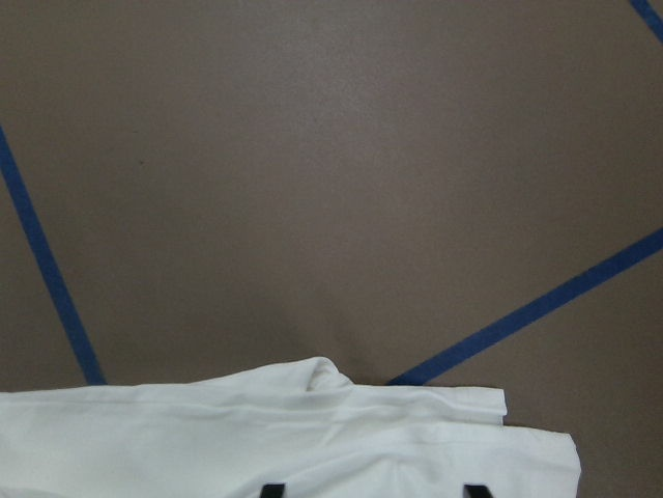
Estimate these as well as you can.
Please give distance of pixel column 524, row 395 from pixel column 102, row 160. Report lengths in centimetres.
27.8
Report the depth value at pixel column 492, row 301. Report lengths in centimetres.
26.2
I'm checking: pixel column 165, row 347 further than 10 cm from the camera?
Yes.
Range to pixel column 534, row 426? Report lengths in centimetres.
24.7
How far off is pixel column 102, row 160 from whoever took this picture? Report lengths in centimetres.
29.2
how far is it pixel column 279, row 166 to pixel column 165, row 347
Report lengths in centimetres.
12.2
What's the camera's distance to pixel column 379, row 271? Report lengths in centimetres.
26.9
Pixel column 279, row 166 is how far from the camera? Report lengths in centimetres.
28.7
